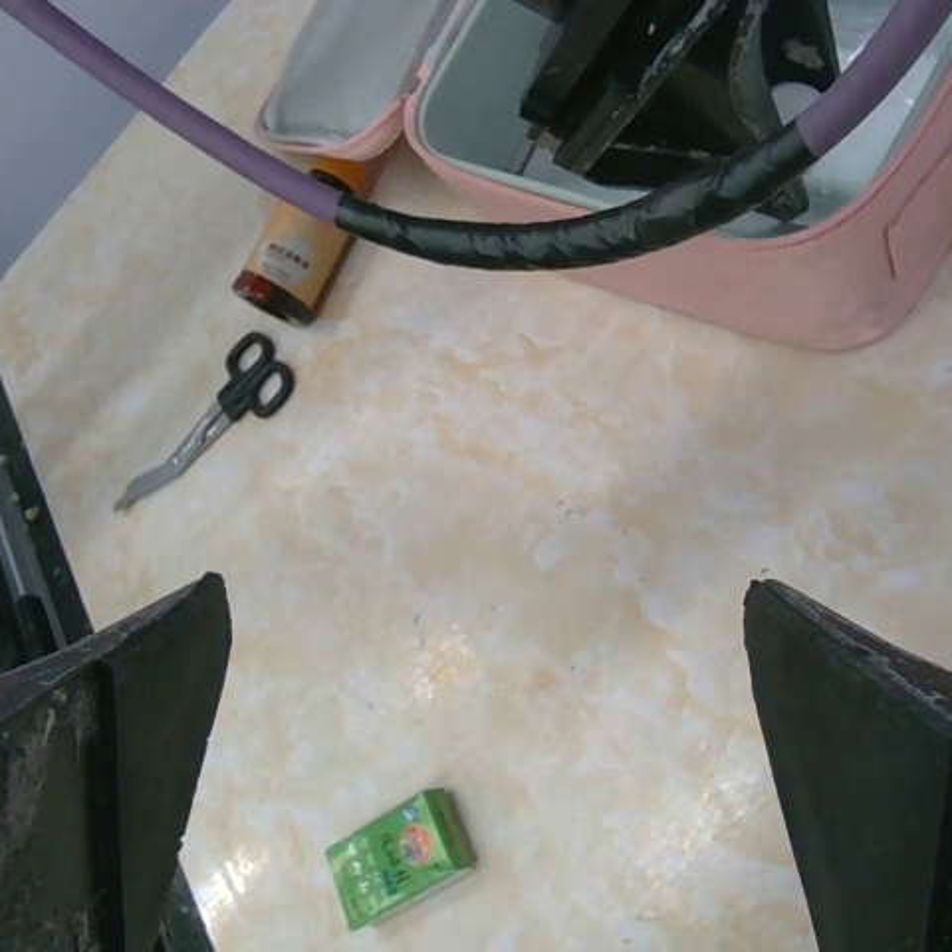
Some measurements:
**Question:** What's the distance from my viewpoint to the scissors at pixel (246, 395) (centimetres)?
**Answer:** 50.5 cm.

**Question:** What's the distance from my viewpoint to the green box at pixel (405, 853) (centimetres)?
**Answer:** 34.9 cm.

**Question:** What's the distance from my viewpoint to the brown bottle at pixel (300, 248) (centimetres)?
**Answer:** 47.4 cm.

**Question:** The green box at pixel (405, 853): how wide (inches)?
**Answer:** 1.4 in.

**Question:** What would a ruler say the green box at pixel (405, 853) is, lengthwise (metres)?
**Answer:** 0.060 m.

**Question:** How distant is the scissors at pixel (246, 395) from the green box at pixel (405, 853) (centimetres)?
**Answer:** 27.9 cm.

